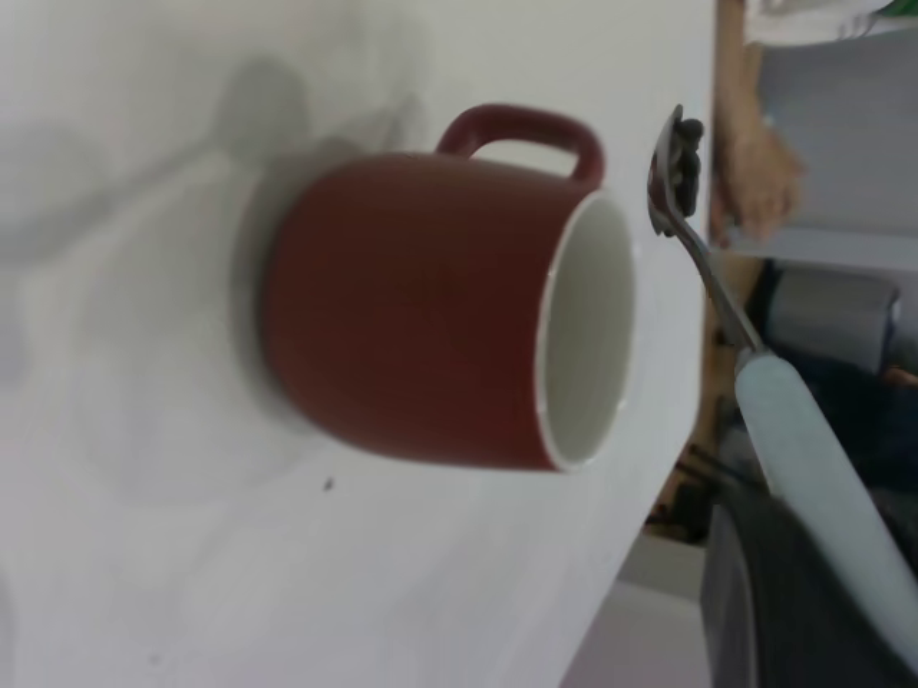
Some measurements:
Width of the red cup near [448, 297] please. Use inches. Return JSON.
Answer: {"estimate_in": 4.5}
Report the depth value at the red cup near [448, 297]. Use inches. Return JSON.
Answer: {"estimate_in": 8.6}
